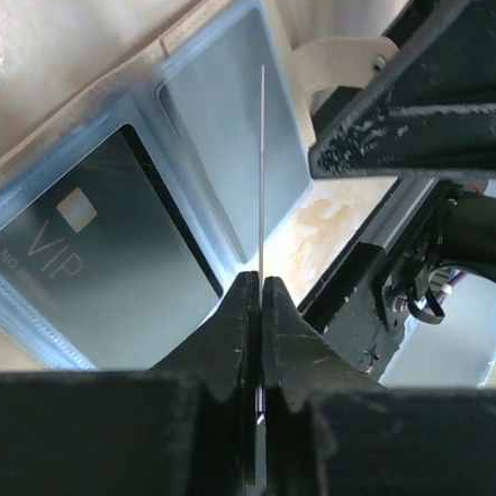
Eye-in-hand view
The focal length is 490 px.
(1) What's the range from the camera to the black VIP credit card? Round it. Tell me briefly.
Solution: 15 cm or so.
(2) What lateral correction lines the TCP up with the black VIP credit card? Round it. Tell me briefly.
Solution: Should be 5 cm to the left.
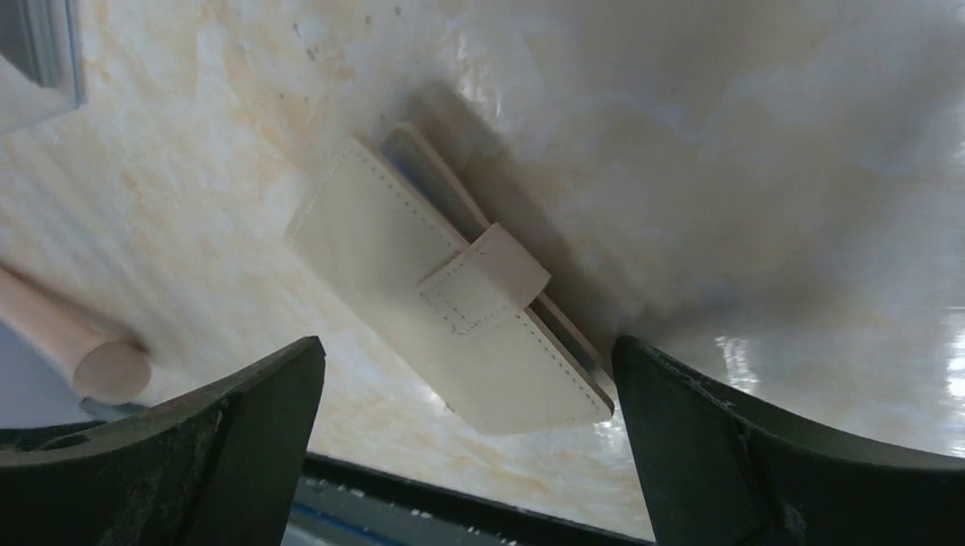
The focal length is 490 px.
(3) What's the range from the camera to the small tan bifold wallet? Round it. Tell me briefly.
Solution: 14 cm or so.
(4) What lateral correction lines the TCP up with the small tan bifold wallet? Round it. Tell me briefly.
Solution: Should be 1 cm to the left.
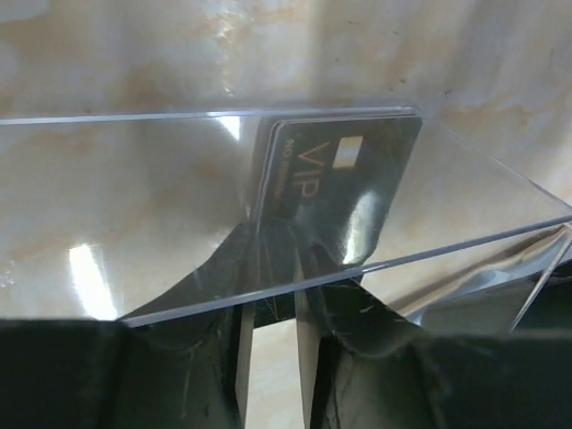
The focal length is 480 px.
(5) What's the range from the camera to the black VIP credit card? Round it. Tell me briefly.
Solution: 15 cm or so.
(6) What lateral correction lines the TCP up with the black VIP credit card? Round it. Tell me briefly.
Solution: Should be 2 cm to the right.
